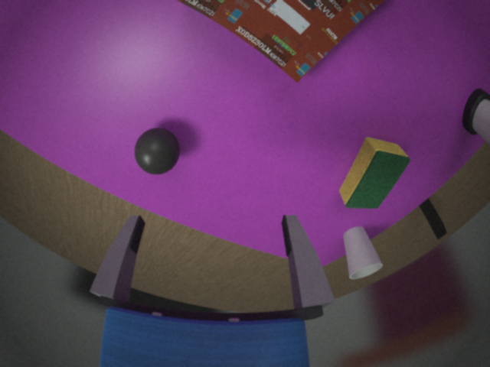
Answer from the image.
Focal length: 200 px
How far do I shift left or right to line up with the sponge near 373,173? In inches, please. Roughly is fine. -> right 8in
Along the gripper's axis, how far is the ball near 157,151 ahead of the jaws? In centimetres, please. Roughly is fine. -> approximately 9cm
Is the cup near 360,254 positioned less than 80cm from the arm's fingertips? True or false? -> true
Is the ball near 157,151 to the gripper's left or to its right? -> left
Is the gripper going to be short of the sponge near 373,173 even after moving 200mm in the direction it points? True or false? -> false
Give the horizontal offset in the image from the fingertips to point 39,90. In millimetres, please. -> left 284mm
